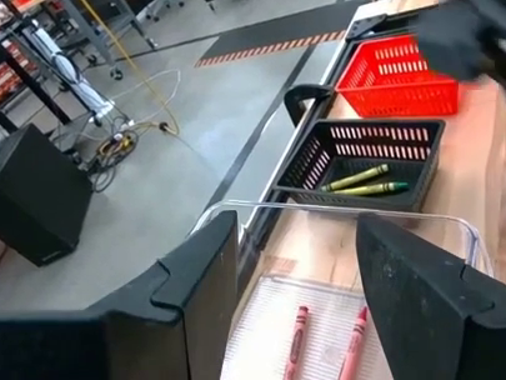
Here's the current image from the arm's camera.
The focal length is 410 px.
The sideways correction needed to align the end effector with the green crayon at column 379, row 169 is 12 cm right.
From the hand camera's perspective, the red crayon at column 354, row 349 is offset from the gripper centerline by 20 cm down.
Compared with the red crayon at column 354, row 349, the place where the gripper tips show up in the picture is higher.
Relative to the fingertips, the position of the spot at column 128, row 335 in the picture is lower.
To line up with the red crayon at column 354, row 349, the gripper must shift right.
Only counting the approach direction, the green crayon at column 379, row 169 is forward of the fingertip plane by 32 cm.
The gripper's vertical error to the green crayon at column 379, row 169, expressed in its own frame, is 11 cm down.
